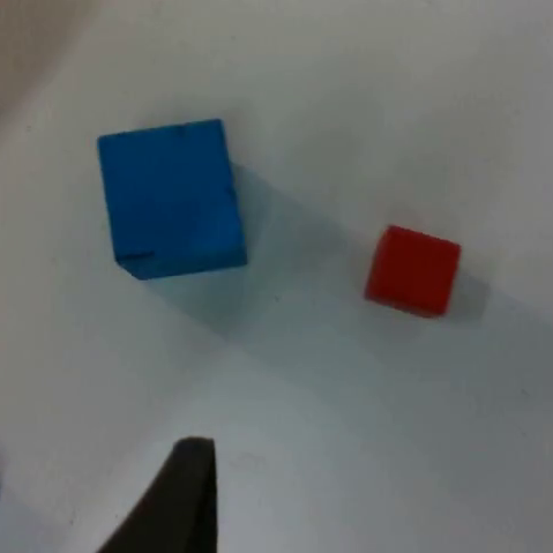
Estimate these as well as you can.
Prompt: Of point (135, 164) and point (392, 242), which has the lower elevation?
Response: Point (392, 242) is lower.

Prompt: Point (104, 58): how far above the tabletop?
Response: It's 0.0 cm up.

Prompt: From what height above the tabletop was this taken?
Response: The camera is at 30.3 cm.

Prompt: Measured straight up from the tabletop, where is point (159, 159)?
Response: Its height is 5.2 cm.

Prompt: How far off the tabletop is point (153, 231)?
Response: Its height is 5.2 cm.

